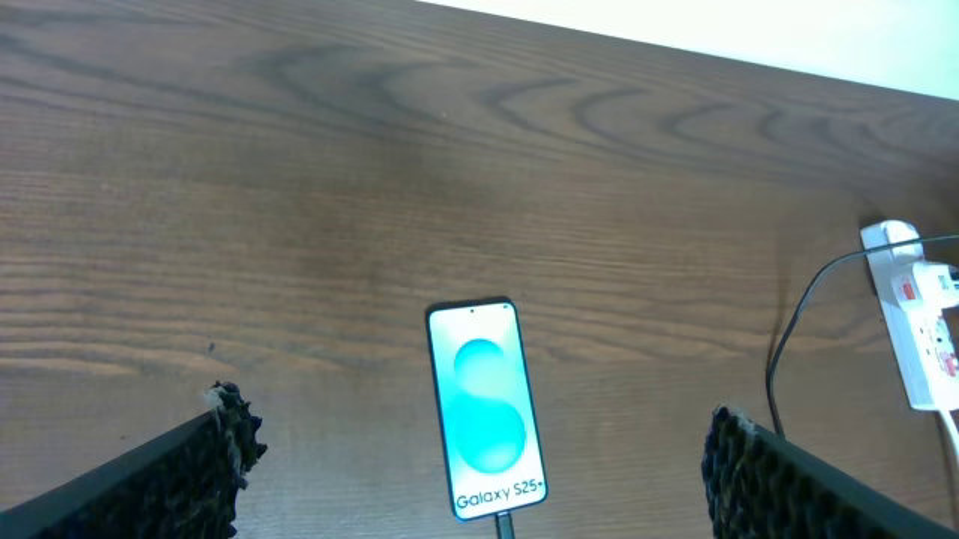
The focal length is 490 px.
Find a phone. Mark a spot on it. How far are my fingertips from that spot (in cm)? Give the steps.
Where the fingertips would meet: pixel (478, 442), depth ≈ 9.5 cm
Phone: pixel (481, 375), depth ≈ 38.1 cm
Forward = object depth - fingertip depth = 38.1 - 9.5 = 28.6 cm
Right of the fingertips ≈ -0.1 cm
Down from the fingertips ≈ 4.9 cm
Total distance = sqrt(forward^2 + right^2 + down^2) = sqrt(28.6^2 + (-0.1)^2 + 4.9^2) = 29.0 cm
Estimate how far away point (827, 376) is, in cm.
48.7
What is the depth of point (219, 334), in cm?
34.5
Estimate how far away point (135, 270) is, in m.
0.341
